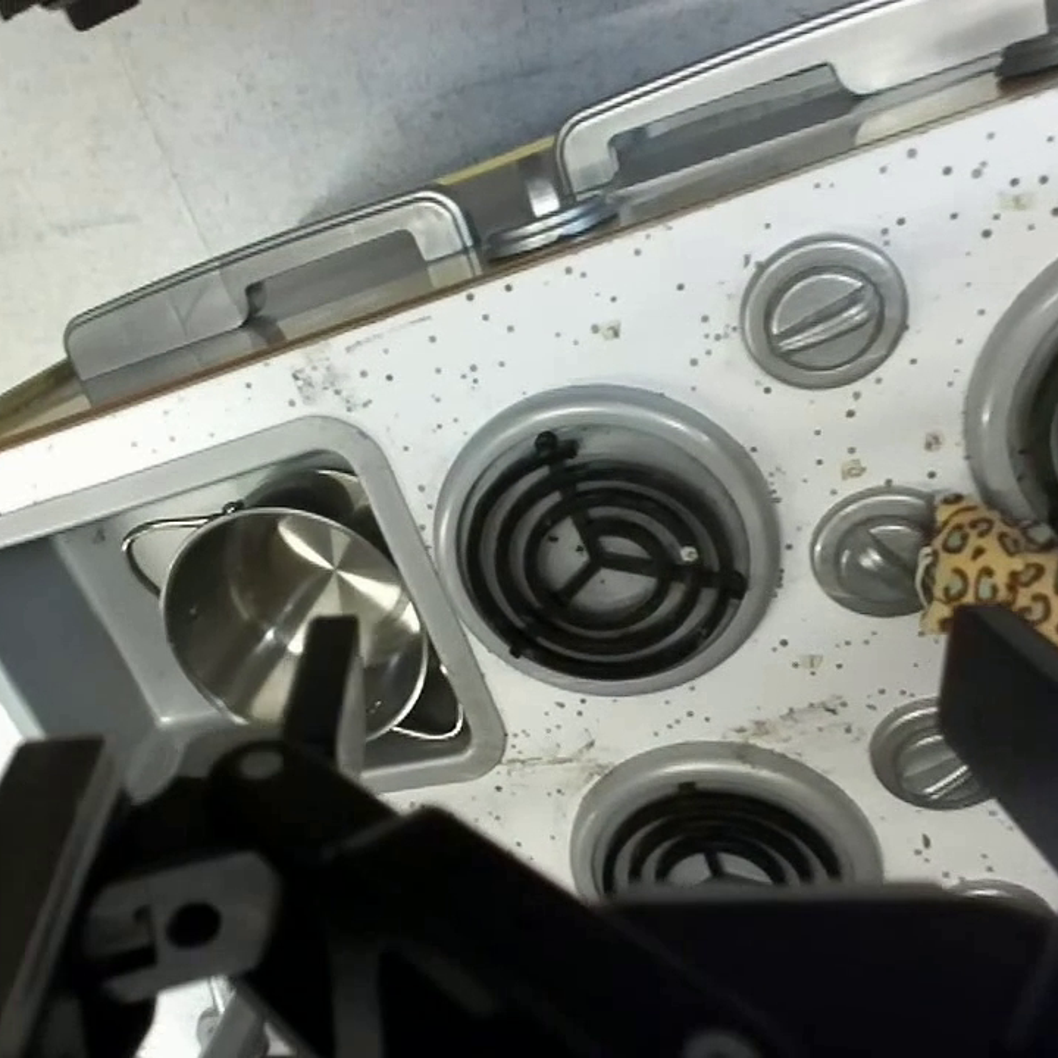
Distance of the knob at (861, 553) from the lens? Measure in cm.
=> 39.5 centimetres
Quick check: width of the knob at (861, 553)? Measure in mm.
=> 38 millimetres
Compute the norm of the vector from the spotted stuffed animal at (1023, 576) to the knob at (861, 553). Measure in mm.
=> 55 millimetres
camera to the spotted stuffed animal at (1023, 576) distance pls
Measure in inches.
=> 14.1 inches
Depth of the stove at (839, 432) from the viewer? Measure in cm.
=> 38.5 centimetres
